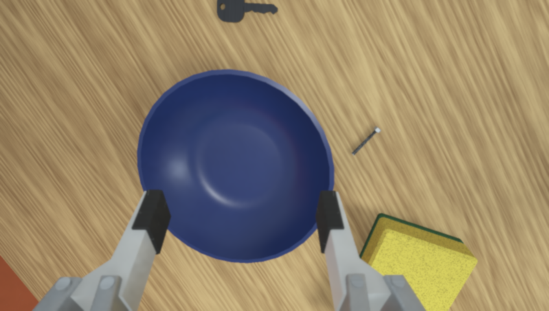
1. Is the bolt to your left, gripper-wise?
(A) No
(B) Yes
A
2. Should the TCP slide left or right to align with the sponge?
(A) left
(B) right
B
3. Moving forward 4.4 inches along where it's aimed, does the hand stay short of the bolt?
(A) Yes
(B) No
B
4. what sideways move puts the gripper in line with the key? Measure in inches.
left 0.2 inches
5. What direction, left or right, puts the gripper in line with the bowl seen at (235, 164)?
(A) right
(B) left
B
